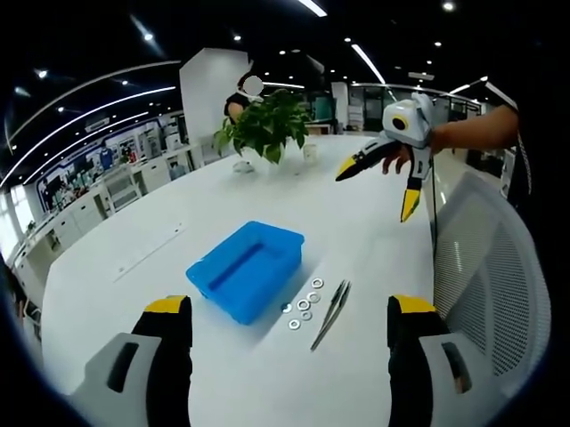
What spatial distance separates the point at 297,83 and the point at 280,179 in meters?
4.71

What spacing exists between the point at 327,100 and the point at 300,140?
1.29 meters

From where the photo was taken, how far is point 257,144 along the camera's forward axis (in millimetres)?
625

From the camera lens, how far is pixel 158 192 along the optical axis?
0.79 m

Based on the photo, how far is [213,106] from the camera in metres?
2.85

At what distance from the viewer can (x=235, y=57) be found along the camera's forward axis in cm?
273.8

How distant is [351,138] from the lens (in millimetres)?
1462

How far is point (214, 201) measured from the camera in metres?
0.60

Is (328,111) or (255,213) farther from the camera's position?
(328,111)

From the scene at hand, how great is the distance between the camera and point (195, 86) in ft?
8.99

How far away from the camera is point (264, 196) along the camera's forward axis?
23.04 inches

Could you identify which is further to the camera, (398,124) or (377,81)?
(377,81)

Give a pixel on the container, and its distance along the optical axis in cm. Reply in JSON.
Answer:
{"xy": [245, 271], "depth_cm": 31.4}

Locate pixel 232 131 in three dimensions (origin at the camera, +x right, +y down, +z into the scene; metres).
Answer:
(-0.215, -0.312, 0.637)

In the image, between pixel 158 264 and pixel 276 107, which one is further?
pixel 276 107

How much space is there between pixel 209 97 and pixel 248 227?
348.1 centimetres

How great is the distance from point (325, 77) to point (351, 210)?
2.03m

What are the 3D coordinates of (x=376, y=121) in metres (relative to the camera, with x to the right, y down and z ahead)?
(2.651, -2.832, 4.802)
